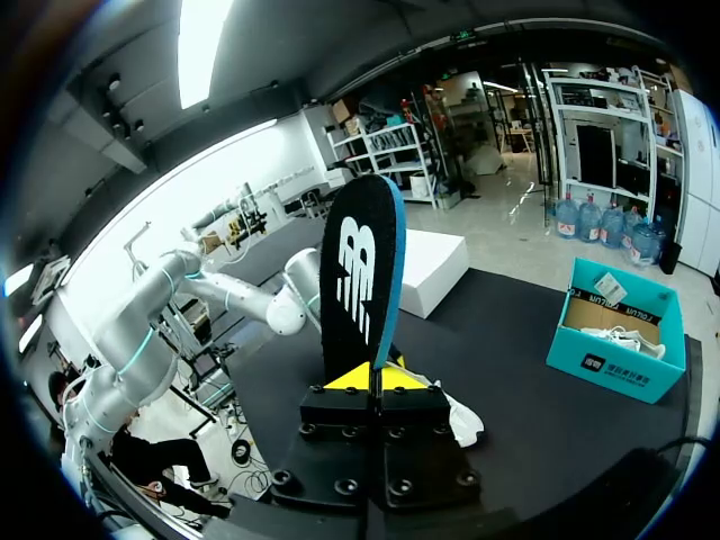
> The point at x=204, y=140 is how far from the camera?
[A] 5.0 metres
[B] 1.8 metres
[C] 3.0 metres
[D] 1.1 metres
[C]
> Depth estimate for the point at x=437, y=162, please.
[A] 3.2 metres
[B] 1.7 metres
[A]
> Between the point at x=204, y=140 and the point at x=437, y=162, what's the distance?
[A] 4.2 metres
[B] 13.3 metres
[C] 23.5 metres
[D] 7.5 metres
[A]
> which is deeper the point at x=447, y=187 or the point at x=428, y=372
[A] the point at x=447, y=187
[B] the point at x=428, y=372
[A]
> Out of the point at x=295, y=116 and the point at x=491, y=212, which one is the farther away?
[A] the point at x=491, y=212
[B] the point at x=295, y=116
[B]
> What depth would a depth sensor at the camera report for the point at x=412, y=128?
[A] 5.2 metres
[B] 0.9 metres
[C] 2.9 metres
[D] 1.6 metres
[C]
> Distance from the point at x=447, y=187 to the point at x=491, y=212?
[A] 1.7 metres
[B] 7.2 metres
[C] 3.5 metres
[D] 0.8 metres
[D]
